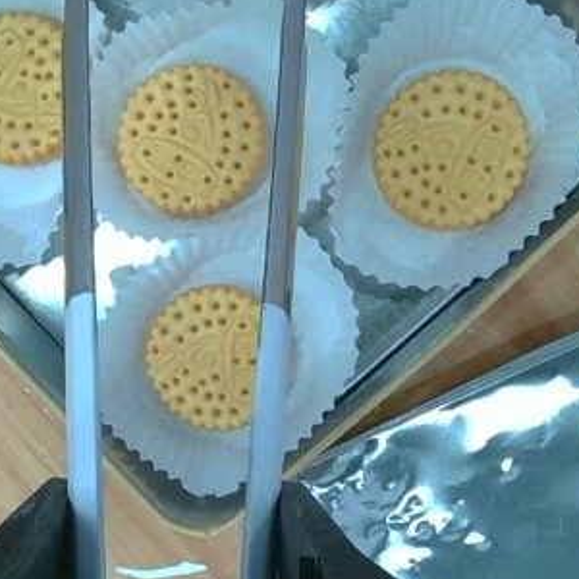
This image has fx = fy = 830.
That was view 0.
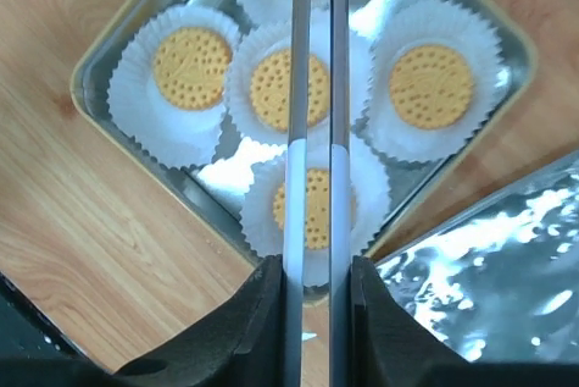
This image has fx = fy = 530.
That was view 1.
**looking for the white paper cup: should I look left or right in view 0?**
right

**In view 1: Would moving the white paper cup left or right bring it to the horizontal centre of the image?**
left

